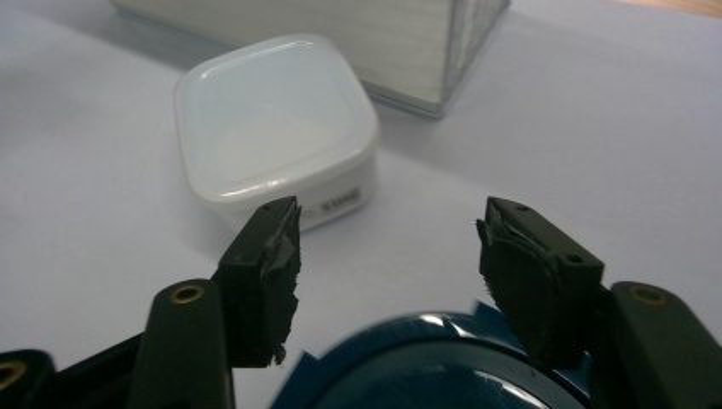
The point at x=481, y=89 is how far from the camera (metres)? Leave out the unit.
0.303

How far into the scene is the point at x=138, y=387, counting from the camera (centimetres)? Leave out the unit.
5.0

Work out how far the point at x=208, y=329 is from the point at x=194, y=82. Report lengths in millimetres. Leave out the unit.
224

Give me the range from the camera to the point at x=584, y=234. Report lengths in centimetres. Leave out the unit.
23.3

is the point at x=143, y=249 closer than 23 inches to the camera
yes

